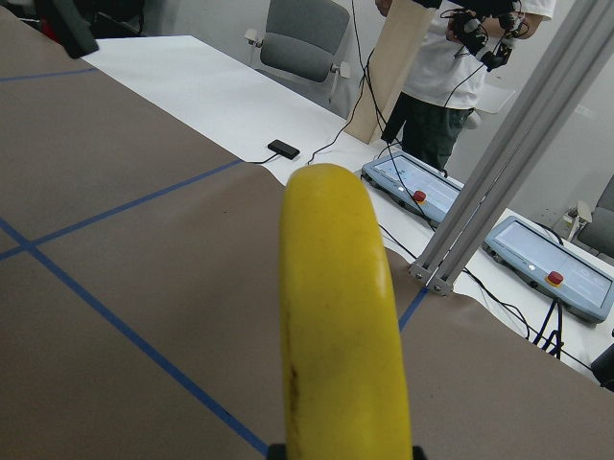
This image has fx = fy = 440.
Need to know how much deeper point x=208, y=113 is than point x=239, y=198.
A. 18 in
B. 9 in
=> A
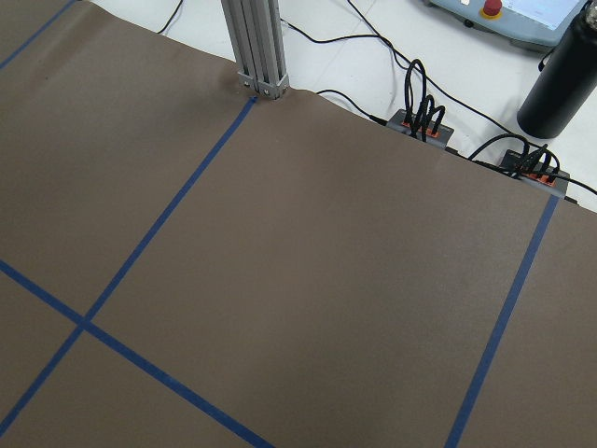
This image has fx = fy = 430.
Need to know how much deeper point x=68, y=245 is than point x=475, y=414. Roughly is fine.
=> 4 in
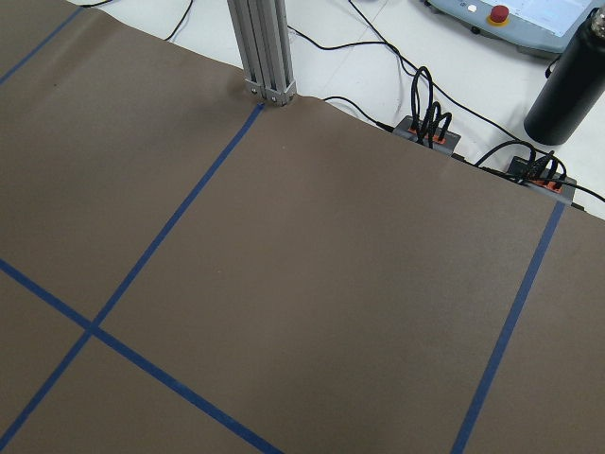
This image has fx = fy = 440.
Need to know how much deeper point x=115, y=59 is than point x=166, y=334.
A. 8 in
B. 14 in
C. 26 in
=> A
